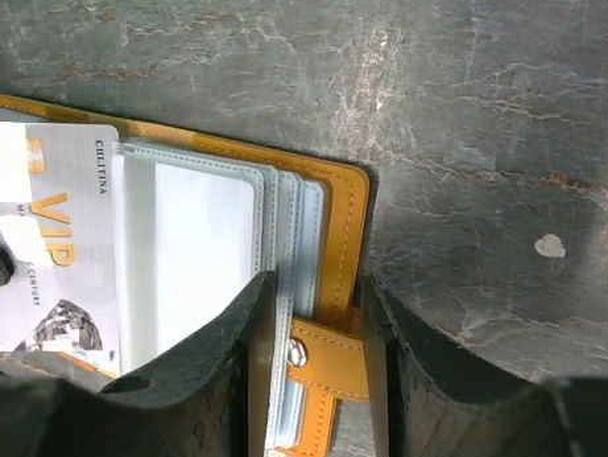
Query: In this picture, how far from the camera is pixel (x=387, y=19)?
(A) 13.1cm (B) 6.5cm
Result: (A)
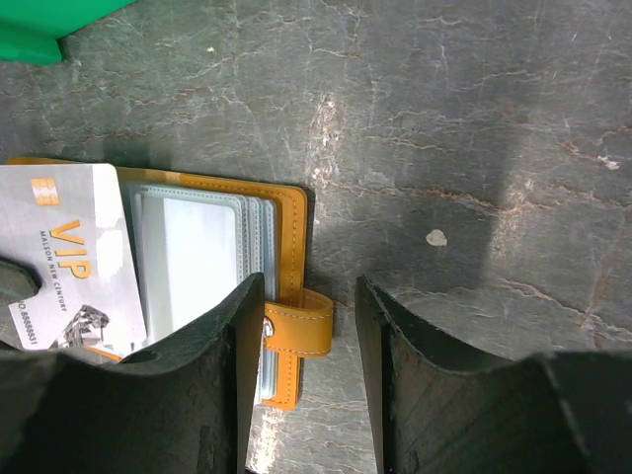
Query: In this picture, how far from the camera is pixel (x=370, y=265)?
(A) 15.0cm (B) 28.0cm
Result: (A)
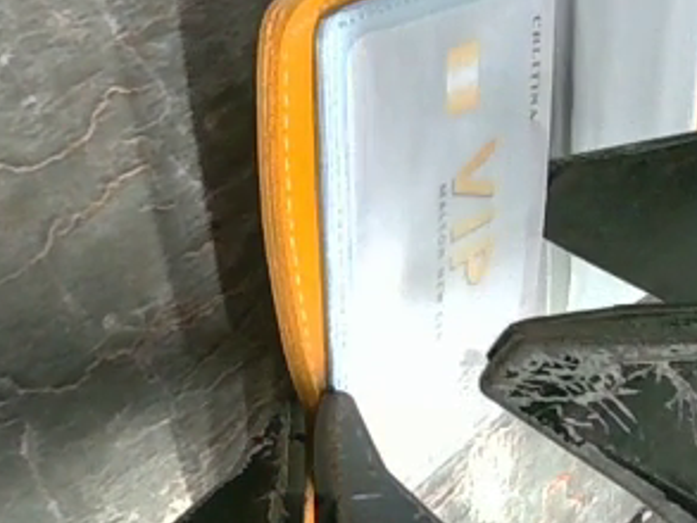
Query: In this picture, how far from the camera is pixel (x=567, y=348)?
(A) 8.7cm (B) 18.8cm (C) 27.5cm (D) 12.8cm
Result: (D)
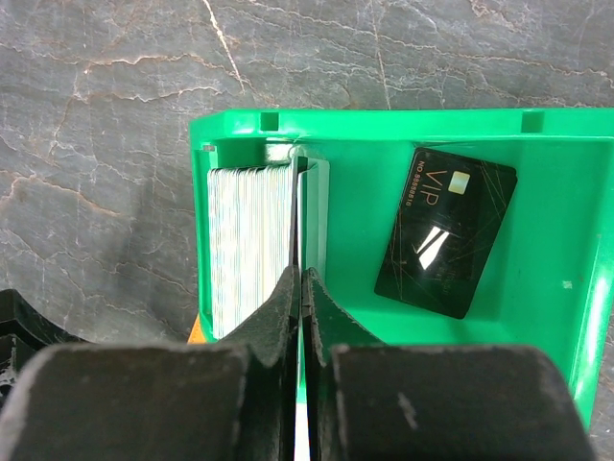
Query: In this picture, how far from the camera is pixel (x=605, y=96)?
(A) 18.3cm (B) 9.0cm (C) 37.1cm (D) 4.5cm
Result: (A)
